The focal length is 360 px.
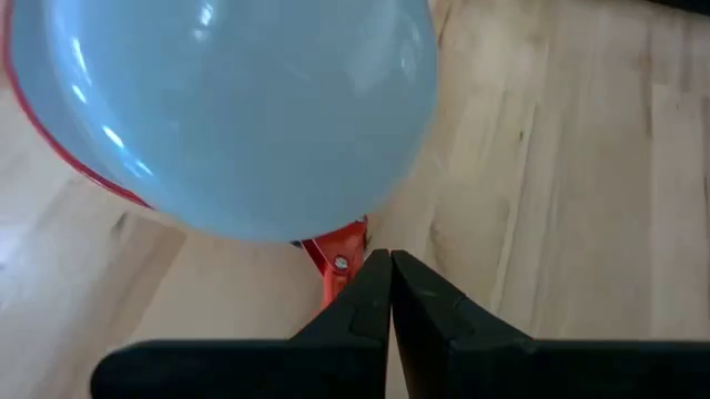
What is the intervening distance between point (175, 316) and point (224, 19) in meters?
0.173

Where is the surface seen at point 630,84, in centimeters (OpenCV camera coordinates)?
(22.3, -9.7, 29.1)

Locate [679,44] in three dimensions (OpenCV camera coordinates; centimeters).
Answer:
(28.2, -13.9, 31.3)

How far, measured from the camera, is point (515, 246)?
0.227 m

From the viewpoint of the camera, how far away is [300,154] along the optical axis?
0.087 meters

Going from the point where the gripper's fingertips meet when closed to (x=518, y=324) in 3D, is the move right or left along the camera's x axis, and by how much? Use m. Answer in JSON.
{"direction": "right", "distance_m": 0.083}

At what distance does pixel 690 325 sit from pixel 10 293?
394 mm

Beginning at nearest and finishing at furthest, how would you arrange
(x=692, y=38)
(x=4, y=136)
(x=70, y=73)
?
(x=70, y=73)
(x=4, y=136)
(x=692, y=38)

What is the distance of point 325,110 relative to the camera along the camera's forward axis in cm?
8.8

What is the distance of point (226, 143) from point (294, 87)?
21mm

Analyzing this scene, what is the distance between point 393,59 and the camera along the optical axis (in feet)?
0.303

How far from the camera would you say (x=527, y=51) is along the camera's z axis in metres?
0.302

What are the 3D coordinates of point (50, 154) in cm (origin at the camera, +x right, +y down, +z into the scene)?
(-20.8, -3.2, 24.0)

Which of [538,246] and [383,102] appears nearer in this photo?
[383,102]

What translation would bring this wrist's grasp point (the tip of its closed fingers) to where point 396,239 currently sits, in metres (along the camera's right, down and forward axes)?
(0.014, 0.004, 0.116)

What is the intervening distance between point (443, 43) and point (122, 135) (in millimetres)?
281

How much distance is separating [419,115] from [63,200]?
244 millimetres

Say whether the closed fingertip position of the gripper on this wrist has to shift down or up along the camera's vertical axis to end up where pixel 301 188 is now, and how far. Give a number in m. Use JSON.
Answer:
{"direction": "up", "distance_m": 0.022}

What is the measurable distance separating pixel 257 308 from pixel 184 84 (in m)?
0.152

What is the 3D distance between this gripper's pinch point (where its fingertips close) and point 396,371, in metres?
0.112

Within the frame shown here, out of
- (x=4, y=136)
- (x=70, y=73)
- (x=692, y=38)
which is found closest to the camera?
(x=70, y=73)

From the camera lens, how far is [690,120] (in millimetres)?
277

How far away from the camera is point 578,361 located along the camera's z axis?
0.113ft

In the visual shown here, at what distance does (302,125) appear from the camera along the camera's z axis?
0.286ft

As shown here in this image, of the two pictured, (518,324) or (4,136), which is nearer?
(518,324)

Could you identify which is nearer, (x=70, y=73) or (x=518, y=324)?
(x=70, y=73)

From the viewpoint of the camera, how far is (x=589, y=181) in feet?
0.820
